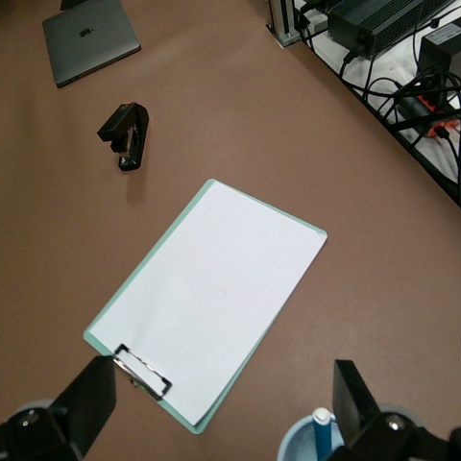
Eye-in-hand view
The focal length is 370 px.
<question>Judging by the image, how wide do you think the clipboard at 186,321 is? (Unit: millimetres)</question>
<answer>304 millimetres.</answer>
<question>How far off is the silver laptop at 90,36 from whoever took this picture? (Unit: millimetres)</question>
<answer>898 millimetres.</answer>
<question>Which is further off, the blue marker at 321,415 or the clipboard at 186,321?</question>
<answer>The clipboard.</answer>
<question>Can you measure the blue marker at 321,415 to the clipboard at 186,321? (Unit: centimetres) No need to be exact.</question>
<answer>24 centimetres.</answer>
